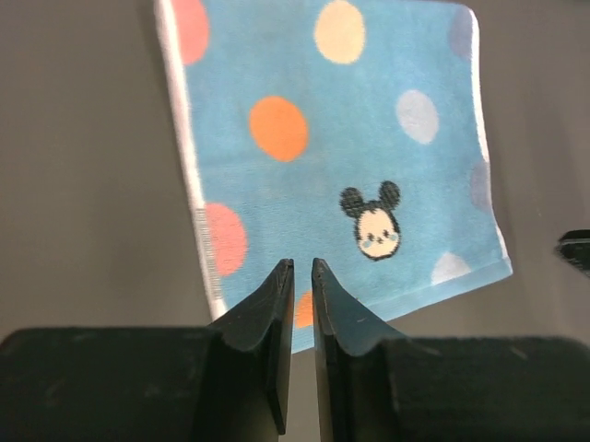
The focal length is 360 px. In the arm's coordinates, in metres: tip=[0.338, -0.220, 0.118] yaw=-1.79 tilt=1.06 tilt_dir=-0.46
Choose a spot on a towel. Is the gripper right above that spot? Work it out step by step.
Towel: pixel (328, 119)
Going straight down, the gripper lands at: (246, 269)
Offset right in the picture ≈ 0.058 m
Offset up in the picture ≈ 0.112 m
Picture right, in the arm's axes = (cos(yaw), sin(yaw)) = (cos(-1.79), sin(-1.79)) = (-0.217, -0.976)
Picture up, in the arm's axes = (-sin(yaw), cos(yaw)) = (0.976, -0.217)
Move = offset right × picture right + offset up × picture up = 0.058 × (-0.217, -0.976) + 0.112 × (0.976, -0.217) = (0.097, -0.081) m
Goal = tip + move = (0.338, -0.220) + (0.097, -0.081) = (0.435, -0.301) m
Length of the move = √(0.097² + (-0.081)²) = 0.126 m
Lined up (within 0.02 m)? 0.126 ≥ 0.02, so no
